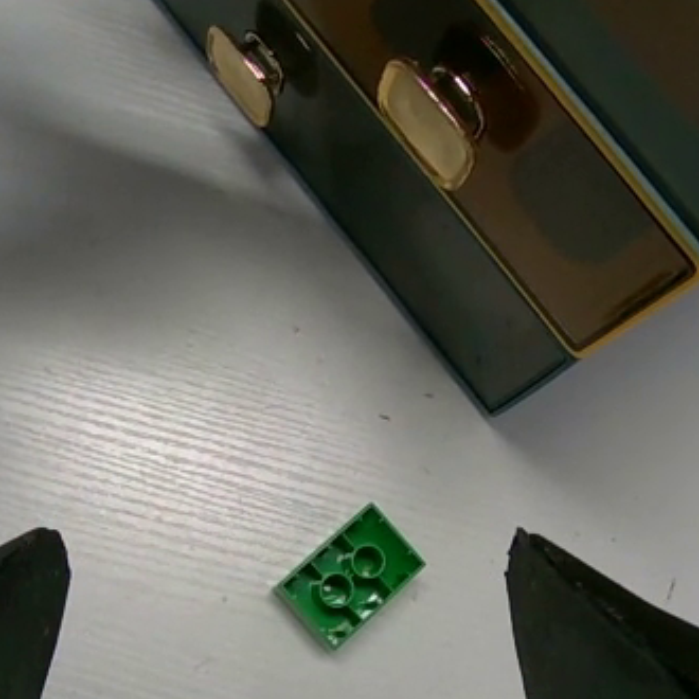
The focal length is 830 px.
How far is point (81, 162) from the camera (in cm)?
34.6
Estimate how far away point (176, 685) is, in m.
0.311
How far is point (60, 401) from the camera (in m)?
0.325
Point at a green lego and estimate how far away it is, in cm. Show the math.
Location: (346, 583)
Edge pixels: (301, 621), (398, 536)
Span in pixels = √((398 − 301)² + (621 − 536)²) = 129 px
True span ≈ 4.9 cm
Distance = focal length × true span / span in pixels = 830 × 4.9 / 129 = 31.5 cm
